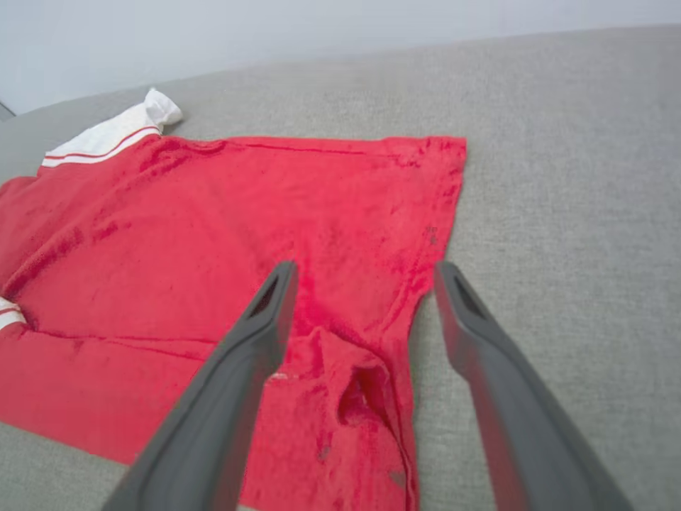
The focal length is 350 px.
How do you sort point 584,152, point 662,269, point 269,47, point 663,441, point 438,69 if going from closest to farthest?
1. point 663,441
2. point 662,269
3. point 584,152
4. point 438,69
5. point 269,47

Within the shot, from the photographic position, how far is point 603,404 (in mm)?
147

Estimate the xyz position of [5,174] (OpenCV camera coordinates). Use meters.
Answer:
(-0.408, -0.099, 0.423)

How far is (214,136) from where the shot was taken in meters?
0.33

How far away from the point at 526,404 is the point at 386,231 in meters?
0.16

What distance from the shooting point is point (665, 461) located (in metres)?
0.13

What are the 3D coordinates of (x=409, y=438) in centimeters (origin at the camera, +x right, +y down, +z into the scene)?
(3.2, 8.5, 16.0)

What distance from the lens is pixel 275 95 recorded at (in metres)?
0.35

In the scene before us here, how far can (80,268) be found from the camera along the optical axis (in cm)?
27.6

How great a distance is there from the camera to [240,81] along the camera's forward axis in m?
0.40

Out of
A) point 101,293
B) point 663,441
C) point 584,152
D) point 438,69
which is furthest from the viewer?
point 438,69

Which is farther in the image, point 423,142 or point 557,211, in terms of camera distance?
point 423,142

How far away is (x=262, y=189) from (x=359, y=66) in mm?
189

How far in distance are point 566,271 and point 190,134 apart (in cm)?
34.4

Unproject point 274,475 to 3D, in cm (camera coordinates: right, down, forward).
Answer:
(-3.2, 10.5, 16.7)

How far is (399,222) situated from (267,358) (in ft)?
0.50

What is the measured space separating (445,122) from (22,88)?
3.364 ft

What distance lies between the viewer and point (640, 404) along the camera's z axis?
143 millimetres

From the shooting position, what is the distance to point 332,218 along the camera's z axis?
23.3 centimetres

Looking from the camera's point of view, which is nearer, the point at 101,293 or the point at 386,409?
the point at 386,409

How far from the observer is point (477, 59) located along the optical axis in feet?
1.02

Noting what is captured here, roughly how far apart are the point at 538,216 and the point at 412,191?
78mm

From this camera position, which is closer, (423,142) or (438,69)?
(423,142)
